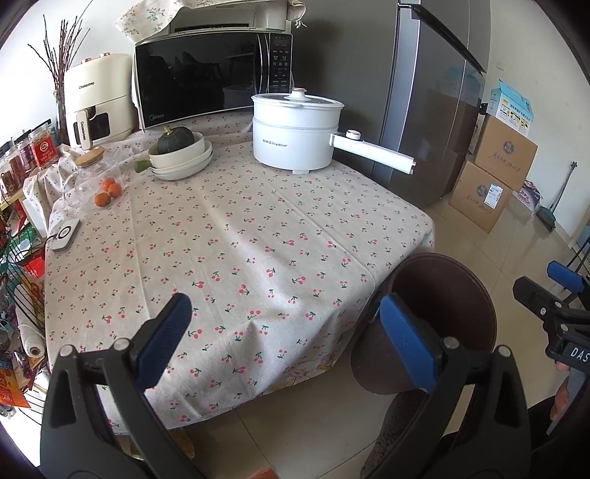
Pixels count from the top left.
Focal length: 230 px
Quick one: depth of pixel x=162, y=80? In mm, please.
Around 420 millimetres

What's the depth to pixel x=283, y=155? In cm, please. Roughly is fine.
Around 51 centimetres

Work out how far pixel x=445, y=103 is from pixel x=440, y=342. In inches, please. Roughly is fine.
Around 34 inches

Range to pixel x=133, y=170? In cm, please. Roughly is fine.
Around 53 centimetres

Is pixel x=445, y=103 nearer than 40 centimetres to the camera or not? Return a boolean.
False

